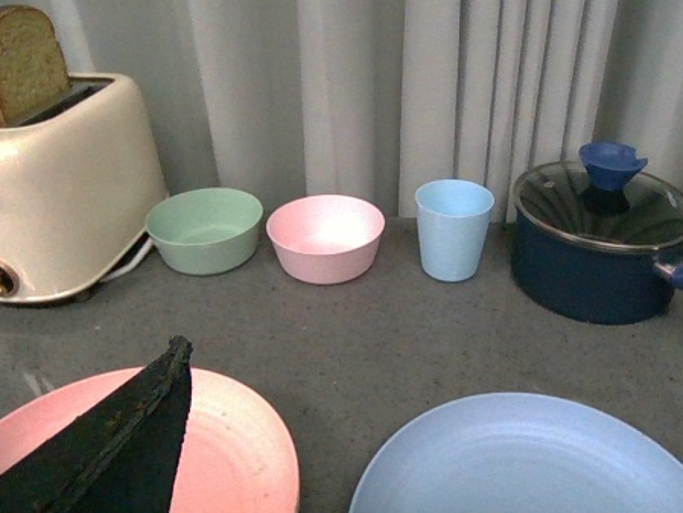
Does the pink plate at pixel (236, 490) appear on the left or right relative to the tool tip? Return JSON. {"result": "left"}
gripper has to go right for the blue plate at pixel (516, 490)? Return JSON. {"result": true}
0.07 metres forward along the gripper axis — would that still leave it short of the pink plate at pixel (236, 490)? Return JSON. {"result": true}
Along the approach axis only, how far from the fingertips to the blue plate at pixel (516, 490)? In m, please. Return JSON. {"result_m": 0.178}
wrist camera vertical offset from the gripper axis to the pink plate at pixel (236, 490)
In m, please. Return JSON. Positive means down. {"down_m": 0.261}
